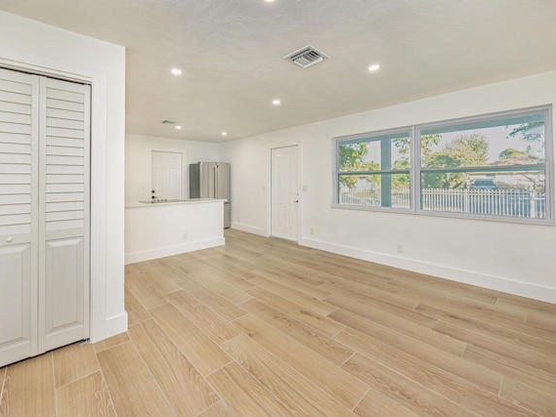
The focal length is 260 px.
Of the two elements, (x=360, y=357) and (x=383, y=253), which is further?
(x=383, y=253)

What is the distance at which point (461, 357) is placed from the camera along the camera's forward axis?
76.5 inches

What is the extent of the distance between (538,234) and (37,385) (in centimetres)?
467

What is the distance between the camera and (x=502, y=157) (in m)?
3.18

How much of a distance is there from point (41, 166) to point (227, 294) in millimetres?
2041

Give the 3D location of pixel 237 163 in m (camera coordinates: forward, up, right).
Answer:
(7.00, 1.22, -1.10)

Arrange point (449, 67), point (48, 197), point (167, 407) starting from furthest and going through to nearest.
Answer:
1. point (449, 67)
2. point (48, 197)
3. point (167, 407)

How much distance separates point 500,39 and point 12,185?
3.90 metres

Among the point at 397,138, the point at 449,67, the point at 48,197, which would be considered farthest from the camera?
the point at 397,138

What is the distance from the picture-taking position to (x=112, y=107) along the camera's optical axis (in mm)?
2078

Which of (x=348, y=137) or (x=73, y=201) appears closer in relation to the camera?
(x=73, y=201)

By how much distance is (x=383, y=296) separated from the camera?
2970mm

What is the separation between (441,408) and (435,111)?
346 centimetres

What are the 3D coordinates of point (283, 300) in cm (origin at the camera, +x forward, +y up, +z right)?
(282, -100, 6)

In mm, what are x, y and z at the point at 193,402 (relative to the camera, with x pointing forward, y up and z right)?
(1482, -1124, -488)

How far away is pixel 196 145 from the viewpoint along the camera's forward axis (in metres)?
7.13

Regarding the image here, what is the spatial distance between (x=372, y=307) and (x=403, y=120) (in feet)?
9.07

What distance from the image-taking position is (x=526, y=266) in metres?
3.01

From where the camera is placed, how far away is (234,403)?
4.86ft

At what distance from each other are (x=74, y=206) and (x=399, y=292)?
3.35 metres

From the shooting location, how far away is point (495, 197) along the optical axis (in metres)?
3.24

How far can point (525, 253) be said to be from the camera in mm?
3020

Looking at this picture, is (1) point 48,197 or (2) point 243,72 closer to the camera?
(1) point 48,197
